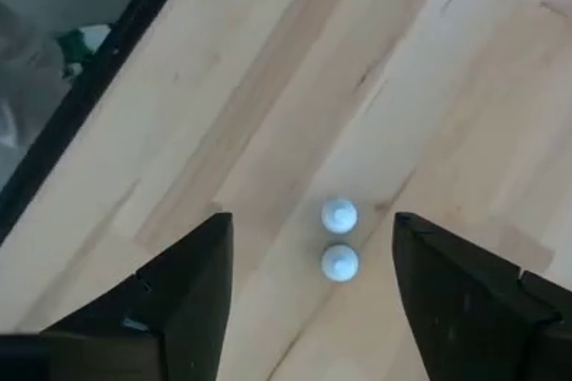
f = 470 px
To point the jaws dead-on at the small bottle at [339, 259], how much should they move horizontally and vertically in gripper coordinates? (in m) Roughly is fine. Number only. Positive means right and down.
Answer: (0.02, 0.07)
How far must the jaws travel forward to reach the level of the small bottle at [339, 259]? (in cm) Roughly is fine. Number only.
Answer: 10
